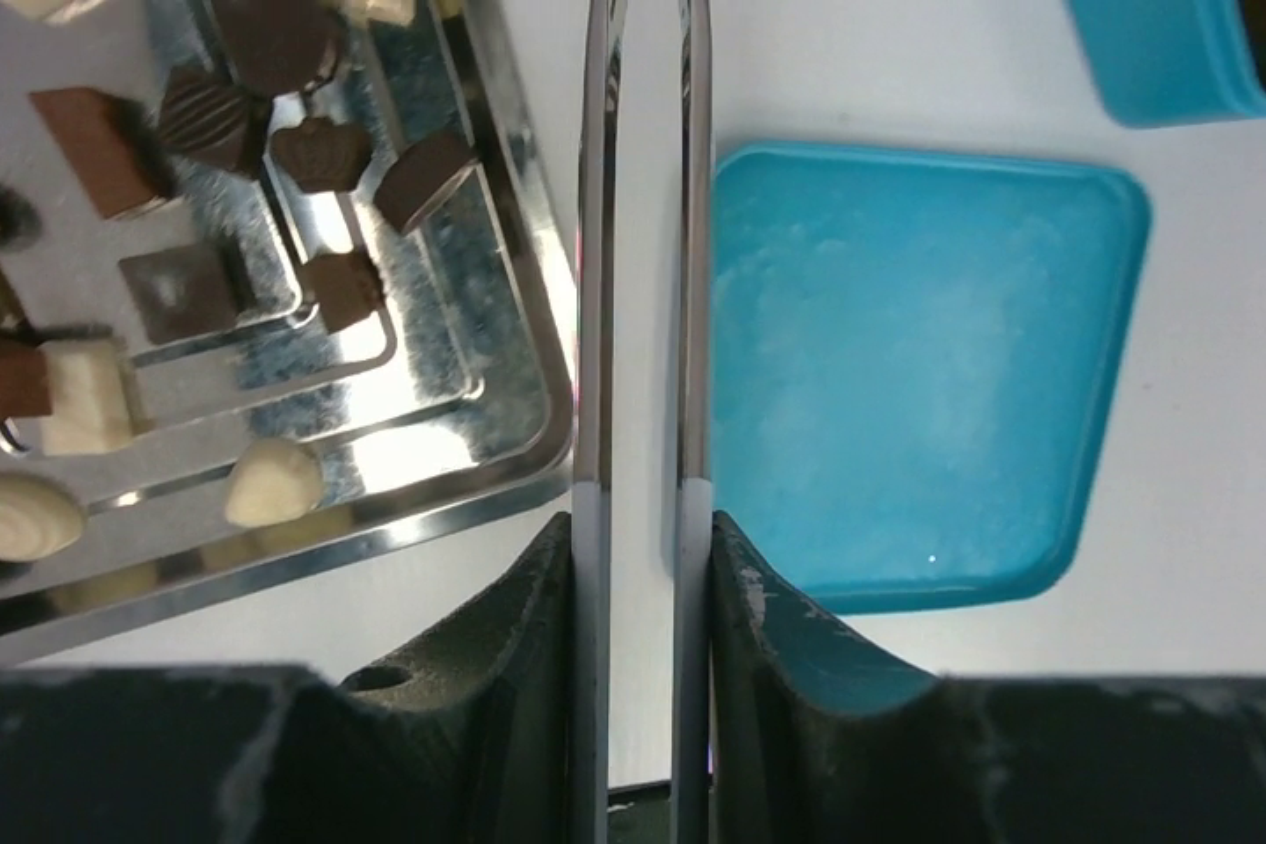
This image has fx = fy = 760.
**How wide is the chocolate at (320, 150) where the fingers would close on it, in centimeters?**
Roughly 2.8 centimeters

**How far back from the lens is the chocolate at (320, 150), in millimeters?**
Roughly 229 millimeters

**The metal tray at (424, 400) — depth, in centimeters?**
Roughly 27.3 centimeters

